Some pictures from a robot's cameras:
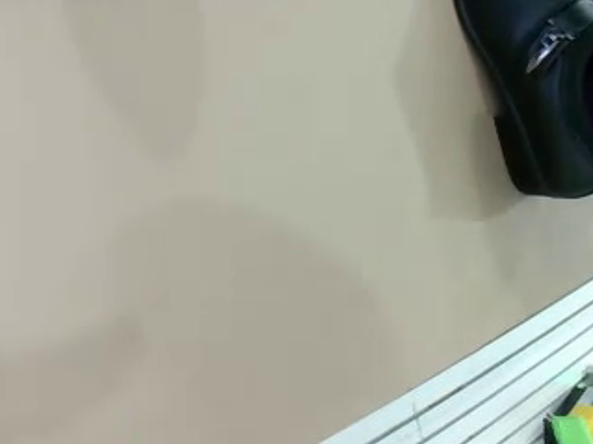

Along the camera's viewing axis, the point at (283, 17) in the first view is 40.5 cm out.
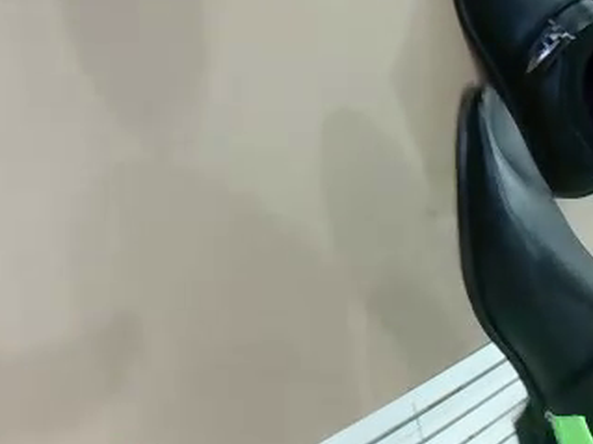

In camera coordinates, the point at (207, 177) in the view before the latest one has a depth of 37.5 cm.
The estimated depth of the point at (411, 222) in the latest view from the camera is 45.8 cm.
